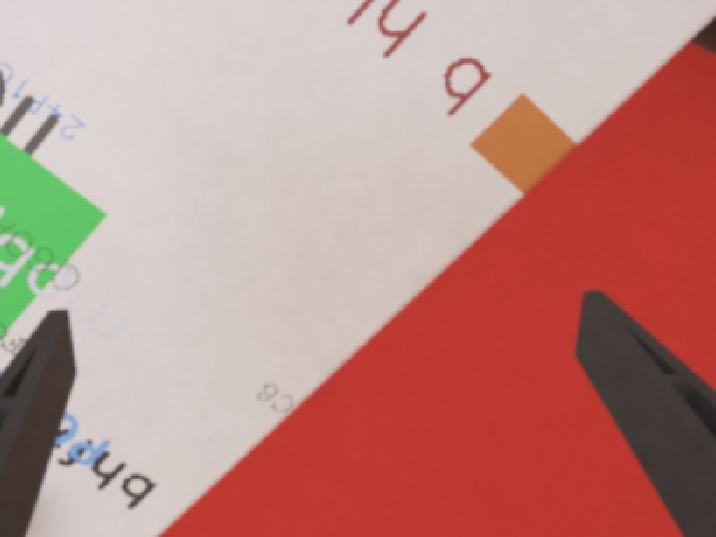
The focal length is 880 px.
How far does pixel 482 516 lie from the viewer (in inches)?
45.40

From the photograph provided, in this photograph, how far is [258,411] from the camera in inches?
10.27

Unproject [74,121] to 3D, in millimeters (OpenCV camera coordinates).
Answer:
(-72, -37, 217)

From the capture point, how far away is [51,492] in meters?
0.269

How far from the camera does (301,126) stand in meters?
0.223

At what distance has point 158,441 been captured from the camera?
0.864 ft

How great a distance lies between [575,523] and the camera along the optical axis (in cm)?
116.8

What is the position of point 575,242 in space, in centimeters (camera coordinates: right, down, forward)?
(23.4, -2.9, 98.7)

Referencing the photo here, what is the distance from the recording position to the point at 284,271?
0.790 feet

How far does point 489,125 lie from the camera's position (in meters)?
0.227

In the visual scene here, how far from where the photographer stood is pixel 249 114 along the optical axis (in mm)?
220

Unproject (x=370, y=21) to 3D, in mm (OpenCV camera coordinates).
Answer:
(3, -60, 212)
